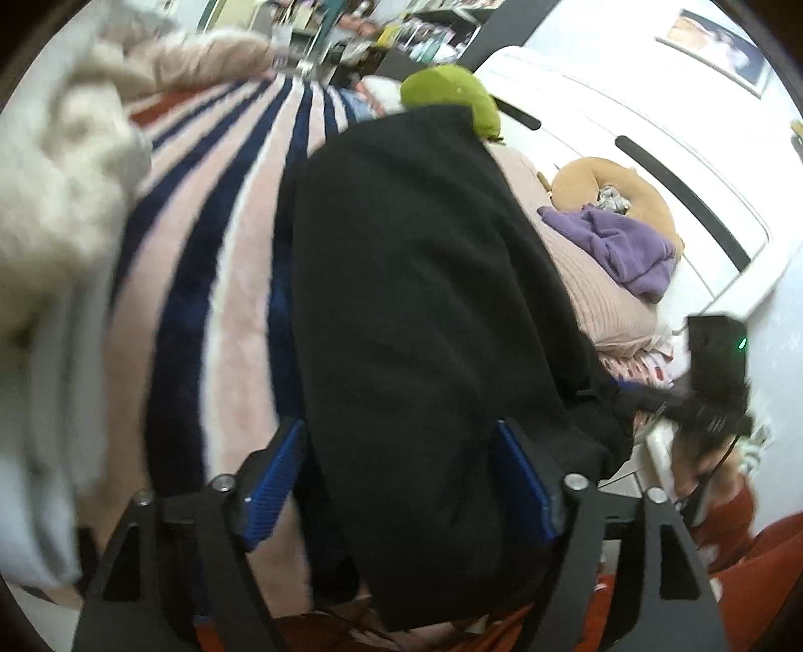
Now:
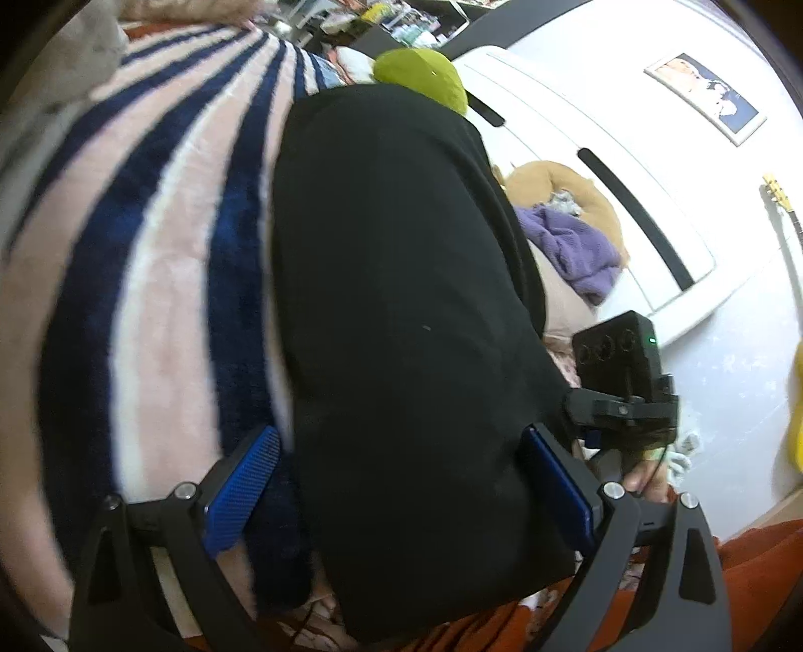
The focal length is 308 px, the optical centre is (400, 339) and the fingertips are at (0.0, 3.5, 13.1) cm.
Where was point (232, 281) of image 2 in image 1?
[288, 349]
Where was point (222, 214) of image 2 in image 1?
[273, 289]
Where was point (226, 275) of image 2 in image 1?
[283, 345]
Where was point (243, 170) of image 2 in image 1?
[284, 239]
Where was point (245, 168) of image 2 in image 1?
[286, 236]
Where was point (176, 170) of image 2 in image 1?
[229, 253]
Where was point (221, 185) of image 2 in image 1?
[269, 260]
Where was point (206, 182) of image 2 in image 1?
[255, 259]
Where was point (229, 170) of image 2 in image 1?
[273, 242]
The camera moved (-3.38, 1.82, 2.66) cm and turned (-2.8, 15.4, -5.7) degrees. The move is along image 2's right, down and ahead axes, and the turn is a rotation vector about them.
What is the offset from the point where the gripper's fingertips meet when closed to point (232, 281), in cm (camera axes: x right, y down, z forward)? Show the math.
In image 1: (288, 349)
Lens distortion: too large to triangulate
Depth by eye: about 14.2 cm
Right of the camera: about -8.8 cm
Down from the camera: about -3.0 cm
Offset = (right, down, depth) - fingertips = (-8.8, -3.0, 14.2) - (0.0, 3.5, 13.1) = (-8.8, -6.5, 1.1) cm
Between the fingers? no
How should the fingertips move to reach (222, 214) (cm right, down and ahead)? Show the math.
In image 1: (273, 289)
Lens distortion: too large to triangulate
Depth by eye: about 15.8 cm
Right of the camera: about -11.2 cm
Down from the camera: about -7.8 cm
Offset = (right, down, depth) - fingertips = (-11.2, -7.8, 15.8) - (0.0, 3.5, 13.1) = (-11.2, -11.3, 2.7) cm
Between the fingers? no
